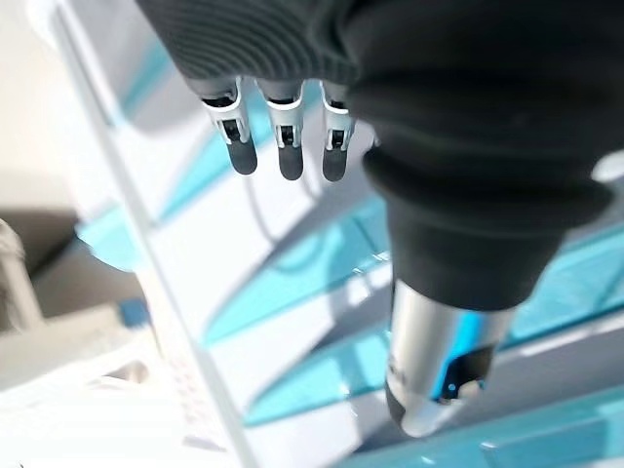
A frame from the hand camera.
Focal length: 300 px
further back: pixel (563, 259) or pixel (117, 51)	Pixel (117, 51)
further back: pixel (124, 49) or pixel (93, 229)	Pixel (93, 229)
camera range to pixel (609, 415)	13.9 centimeters
